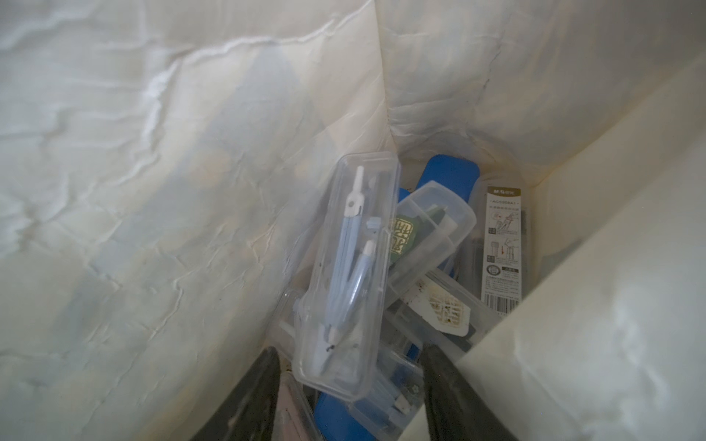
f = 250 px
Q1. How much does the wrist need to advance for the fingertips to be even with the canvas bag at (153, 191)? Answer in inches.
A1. 0.6

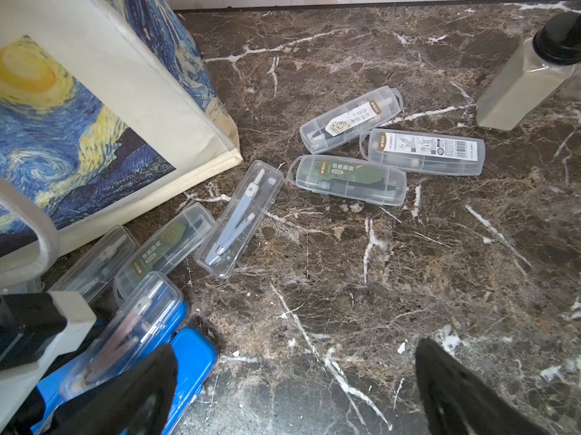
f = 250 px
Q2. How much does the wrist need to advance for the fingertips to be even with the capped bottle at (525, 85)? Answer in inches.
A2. 8.2

